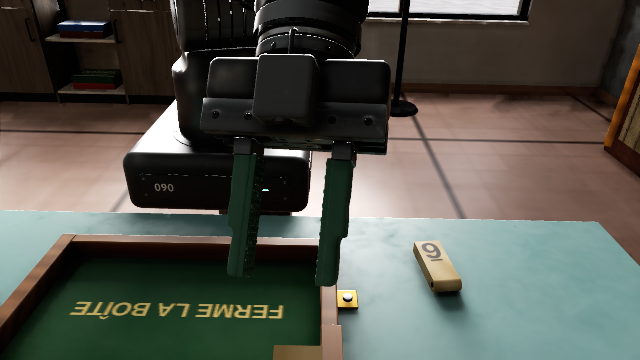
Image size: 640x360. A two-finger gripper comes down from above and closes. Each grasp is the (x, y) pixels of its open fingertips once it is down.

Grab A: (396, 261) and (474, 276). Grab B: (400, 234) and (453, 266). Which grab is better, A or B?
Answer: A

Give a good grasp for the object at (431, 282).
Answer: [[412, 270], [459, 267]]

